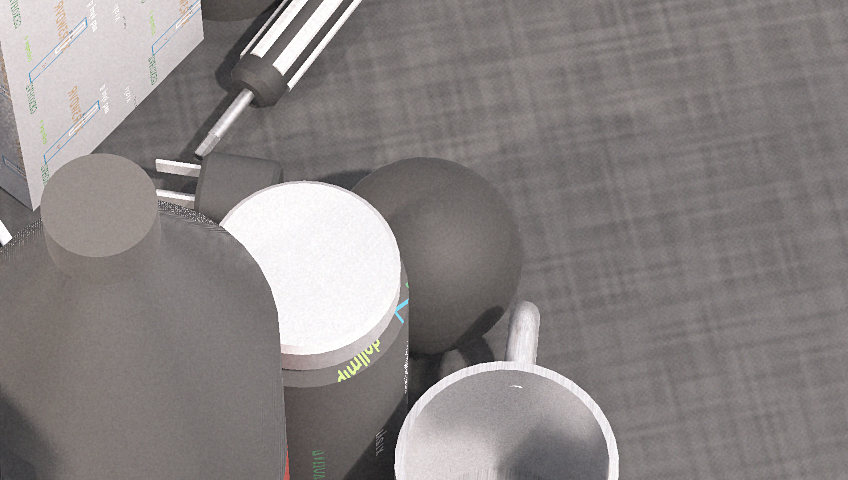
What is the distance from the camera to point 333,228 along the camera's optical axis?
1085 millimetres

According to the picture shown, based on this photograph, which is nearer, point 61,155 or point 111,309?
point 111,309

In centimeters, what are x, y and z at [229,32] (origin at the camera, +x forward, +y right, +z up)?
(128.2, -7.1, 7.6)

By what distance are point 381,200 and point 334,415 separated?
10.2cm

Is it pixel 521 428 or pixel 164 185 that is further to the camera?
pixel 164 185

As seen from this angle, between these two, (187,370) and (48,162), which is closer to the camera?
(187,370)

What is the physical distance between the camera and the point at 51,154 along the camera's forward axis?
1.230 metres

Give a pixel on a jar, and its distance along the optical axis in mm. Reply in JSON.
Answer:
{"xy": [333, 325], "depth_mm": 1070}

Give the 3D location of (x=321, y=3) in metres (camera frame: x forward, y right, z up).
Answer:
(1.265, -0.037, 0.085)

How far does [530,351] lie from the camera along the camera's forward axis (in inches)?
45.05

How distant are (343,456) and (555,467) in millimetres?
87

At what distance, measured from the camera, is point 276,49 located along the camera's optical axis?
1255 millimetres

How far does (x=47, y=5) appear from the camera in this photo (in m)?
1.154

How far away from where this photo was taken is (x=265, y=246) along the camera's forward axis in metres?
1.082

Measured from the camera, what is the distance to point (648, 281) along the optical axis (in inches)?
48.71

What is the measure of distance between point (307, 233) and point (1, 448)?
15.9 cm

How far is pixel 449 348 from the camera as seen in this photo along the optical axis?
119.5 centimetres

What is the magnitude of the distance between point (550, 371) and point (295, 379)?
0.306 feet
